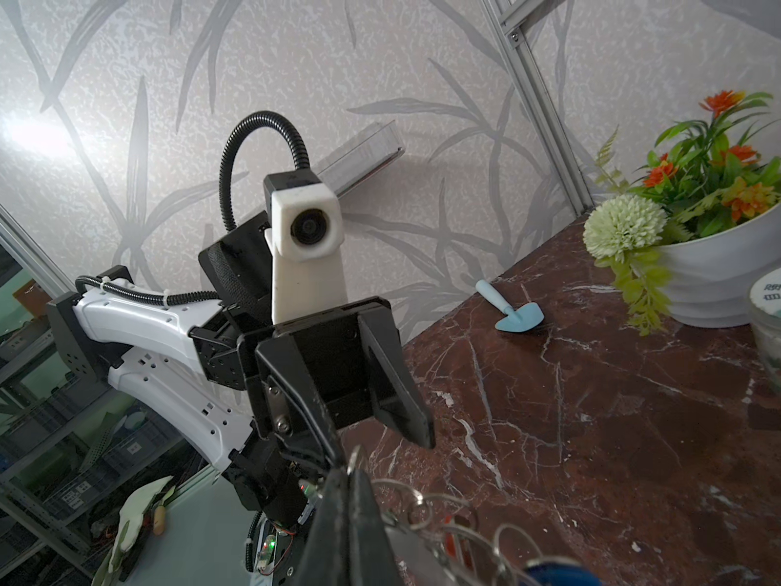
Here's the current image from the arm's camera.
**Question:** With respect to the gripper, is the potted plant located on the left or on the right?
**Answer:** Right, I think.

**Question:** What advance is still needed to bring the fingertips level with the potted plant?
**Answer:** Approx. 24.3 centimeters.

